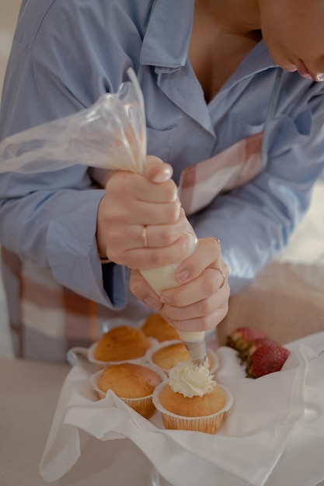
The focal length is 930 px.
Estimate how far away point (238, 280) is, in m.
1.09
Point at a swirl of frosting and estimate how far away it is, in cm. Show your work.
Pixel: (190, 379)
Endpoints: (168, 374), (215, 384)
Size in pixels = √((215 − 168)² + (384 − 374)²) = 48 px
Actual size ≈ 4.1 cm
Depth = focal length × actual size ÷ size in pixels = 930 × 4.1 ÷ 48 = 79.4 cm
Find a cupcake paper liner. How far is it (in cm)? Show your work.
Pixel: (193, 421)
Endpoints: (157, 409), (223, 417)
Size in pixels = √((223 − 157)² + (417 − 409)²) = 66 px
Actual size ≈ 5.7 cm
Depth = focal length × actual size ÷ size in pixels = 930 × 5.7 ÷ 66 = 80.3 cm
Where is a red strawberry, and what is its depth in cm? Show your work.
Pixel: (266, 360)
Endpoints: (246, 371), (288, 349)
Size in pixels = √((288 − 246)² + (371 − 349)²) = 47 px
Actual size ≈ 4.4 cm
Depth = focal length × actual size ÷ size in pixels = 930 × 4.4 ÷ 47 = 87.1 cm
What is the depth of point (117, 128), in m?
0.70
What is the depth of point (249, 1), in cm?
91.2
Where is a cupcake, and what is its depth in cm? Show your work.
Pixel: (192, 399)
Endpoints: (158, 385), (224, 413)
Size in pixels = √((224 − 158)² + (413 − 385)²) = 72 px
Actual size ≈ 6.2 cm
Depth = focal length × actual size ÷ size in pixels = 930 × 6.2 ÷ 72 = 80.1 cm
